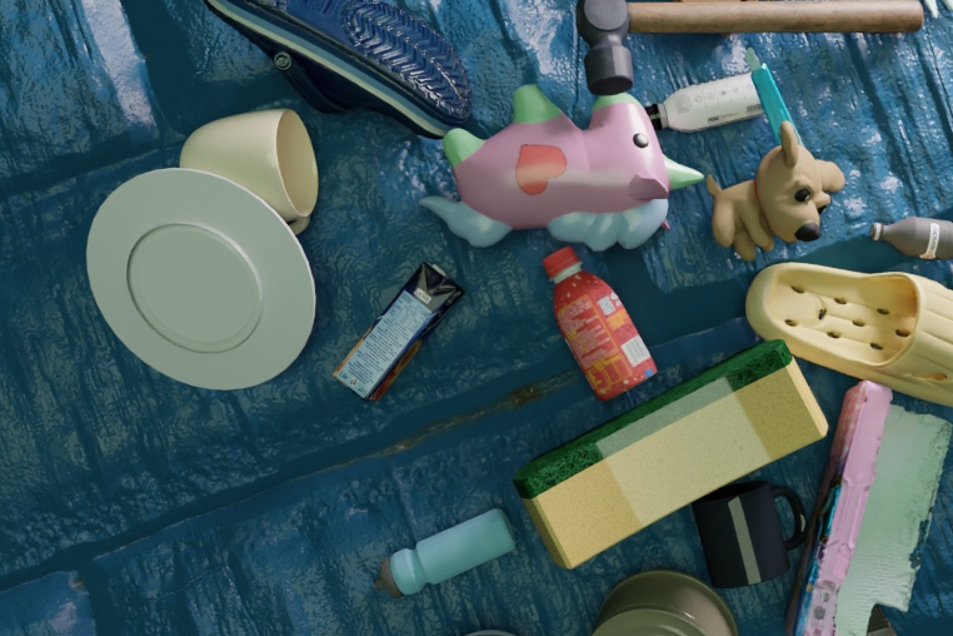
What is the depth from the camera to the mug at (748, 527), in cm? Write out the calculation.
Edge pixels: (695, 522), (805, 522)
Real size across the view ≈ 9.8 cm
Apparent size = 805 − 695 = 110 px
Focal length ≈ 1150 px
Depth = focal length × real size ÷ apparent size = 1150 × 9.8 ÷ 110 = 102.5 cm
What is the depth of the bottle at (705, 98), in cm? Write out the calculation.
Edge pixels: (650, 118), (757, 92)
Real size across the view ≈ 9.9 cm
Apparent size = √((757 − 650)² + (118 − 92)²) = 110 px
Depth = focal length × real size ÷ apparent size = 1150 × 9.9 ÷ 110 = 103.5 cm
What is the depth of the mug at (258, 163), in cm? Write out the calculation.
Edge pixels: (189, 135), (314, 208)
Real size across the view ≈ 12.8 cm
Apparent size = √((314 − 189)² + (208 − 135)²) = 145 px
Depth = focal length × real size ÷ apparent size = 1150 × 12.8 ÷ 145 = 101.5 cm
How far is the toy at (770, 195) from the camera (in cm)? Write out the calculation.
Edge pixels: (716, 242), (832, 162)
Real size across the view ≈ 12.5 cm
Apparent size = √((832 − 716)² + (242 − 162)²) = 141 px
Depth = focal length × real size ÷ apparent size = 1150 × 12.5 ÷ 141 = 102.0 cm
